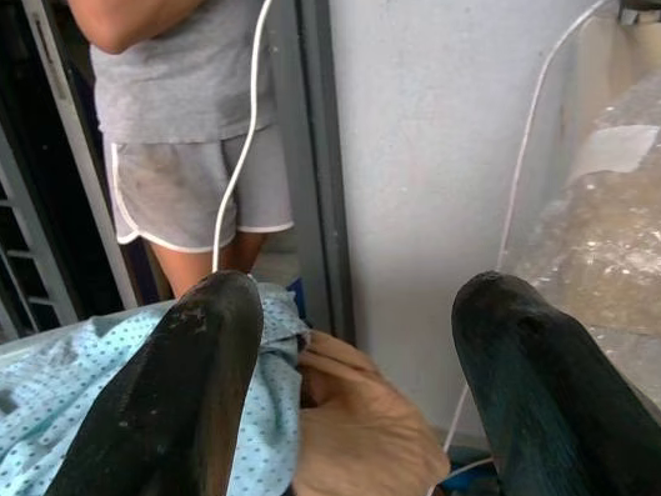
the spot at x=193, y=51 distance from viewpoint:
66.2 centimetres.
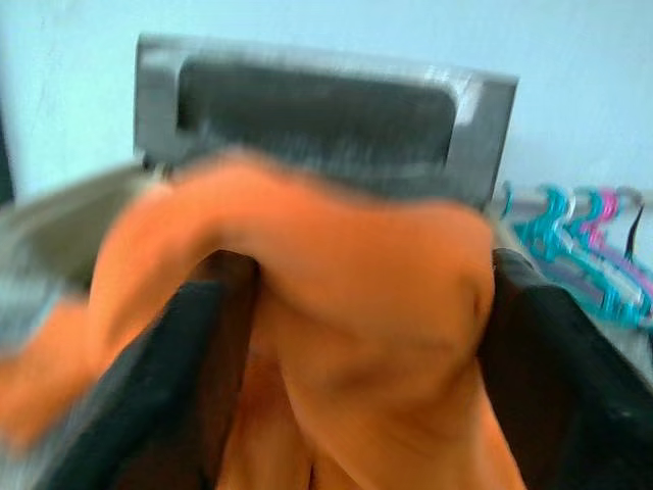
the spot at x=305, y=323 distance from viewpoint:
8.4 centimetres.
